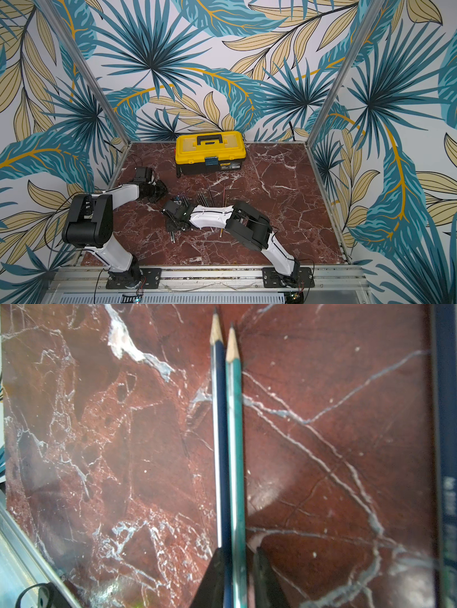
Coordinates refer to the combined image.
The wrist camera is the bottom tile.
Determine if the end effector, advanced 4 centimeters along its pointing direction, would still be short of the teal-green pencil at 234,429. no
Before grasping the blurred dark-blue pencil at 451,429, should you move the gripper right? yes
